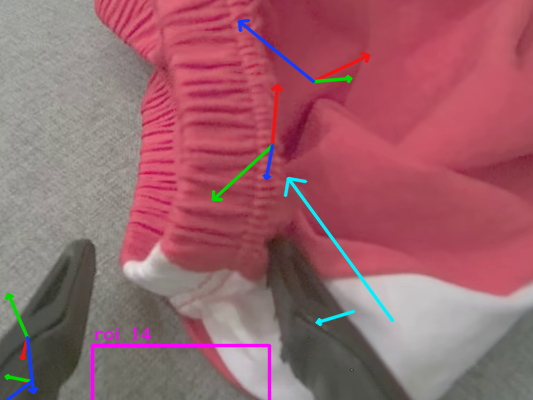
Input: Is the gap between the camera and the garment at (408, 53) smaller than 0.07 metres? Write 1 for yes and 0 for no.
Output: 0
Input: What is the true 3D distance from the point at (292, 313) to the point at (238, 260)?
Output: 0.016 metres
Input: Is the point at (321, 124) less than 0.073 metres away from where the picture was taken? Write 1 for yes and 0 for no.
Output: 0
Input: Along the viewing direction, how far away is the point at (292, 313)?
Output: 0.085 metres
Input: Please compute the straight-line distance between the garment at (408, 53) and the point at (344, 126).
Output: 0.053 metres
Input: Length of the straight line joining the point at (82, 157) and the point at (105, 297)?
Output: 0.050 metres
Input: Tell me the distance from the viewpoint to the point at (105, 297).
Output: 0.103 metres
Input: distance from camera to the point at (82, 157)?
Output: 0.130 metres
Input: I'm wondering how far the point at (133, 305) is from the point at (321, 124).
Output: 0.066 metres
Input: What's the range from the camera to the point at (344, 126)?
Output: 0.112 metres
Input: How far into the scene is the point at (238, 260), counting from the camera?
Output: 0.092 metres
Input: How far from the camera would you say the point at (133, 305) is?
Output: 0.103 metres
